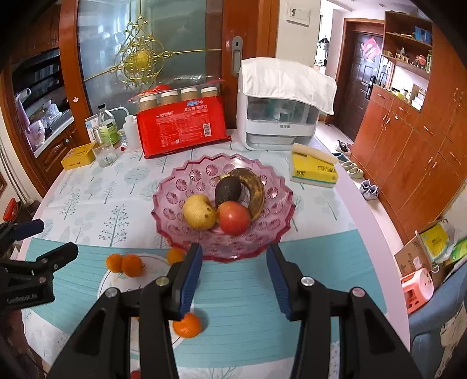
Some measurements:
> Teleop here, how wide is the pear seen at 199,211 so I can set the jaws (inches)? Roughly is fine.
about 2 inches
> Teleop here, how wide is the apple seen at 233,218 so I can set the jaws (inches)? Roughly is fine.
about 2 inches
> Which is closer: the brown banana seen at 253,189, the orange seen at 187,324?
the orange
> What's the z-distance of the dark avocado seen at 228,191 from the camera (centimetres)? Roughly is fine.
about 37 centimetres
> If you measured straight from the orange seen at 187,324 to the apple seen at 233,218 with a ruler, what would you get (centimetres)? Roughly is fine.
about 20 centimetres
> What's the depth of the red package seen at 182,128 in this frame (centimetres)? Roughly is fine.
about 51 centimetres
